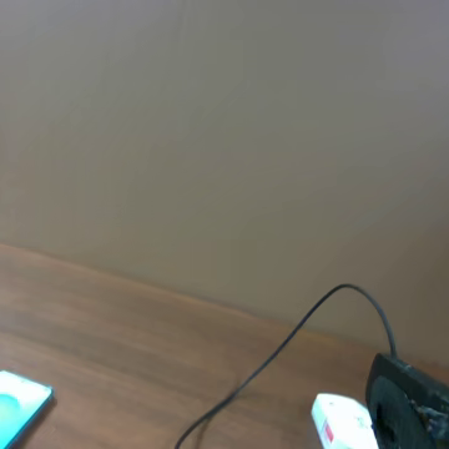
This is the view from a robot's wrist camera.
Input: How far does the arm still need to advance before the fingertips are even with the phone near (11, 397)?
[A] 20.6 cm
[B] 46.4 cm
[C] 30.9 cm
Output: A
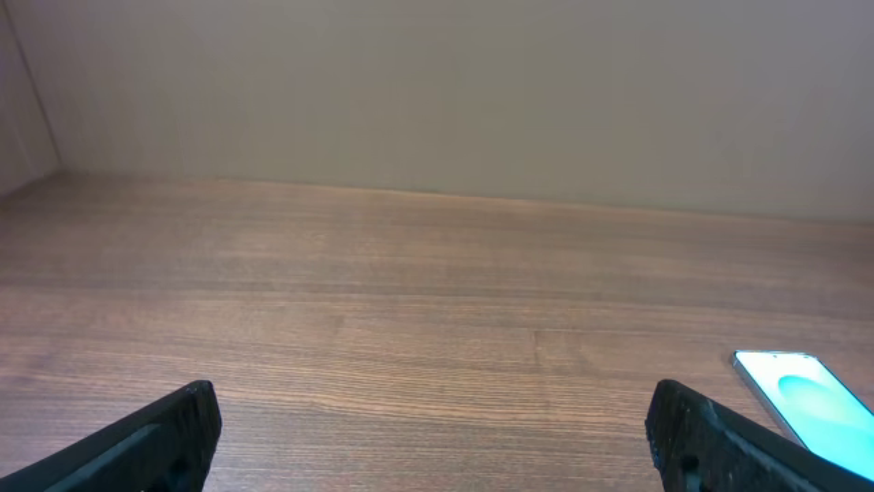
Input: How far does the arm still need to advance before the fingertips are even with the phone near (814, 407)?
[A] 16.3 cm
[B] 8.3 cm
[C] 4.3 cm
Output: A
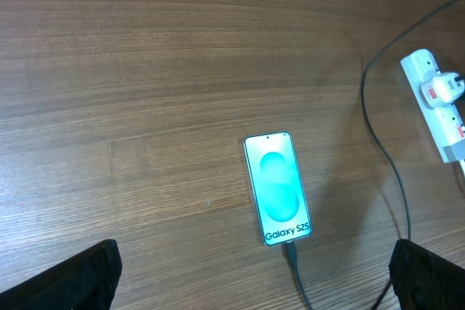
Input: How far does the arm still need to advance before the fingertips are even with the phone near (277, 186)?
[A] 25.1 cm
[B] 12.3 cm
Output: A
